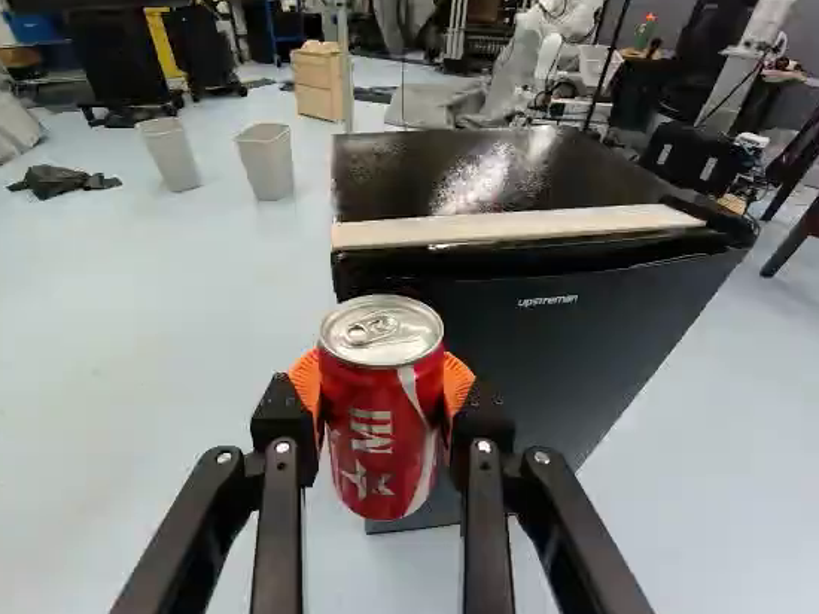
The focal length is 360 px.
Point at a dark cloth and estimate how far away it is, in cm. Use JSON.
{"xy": [49, 181], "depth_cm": 230.3}
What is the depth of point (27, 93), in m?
4.26
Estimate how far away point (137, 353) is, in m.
1.32
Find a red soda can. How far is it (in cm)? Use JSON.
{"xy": [387, 456], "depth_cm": 16.4}
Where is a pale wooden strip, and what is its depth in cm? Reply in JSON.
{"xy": [632, 218], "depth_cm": 41.8}
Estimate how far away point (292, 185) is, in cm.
233.6
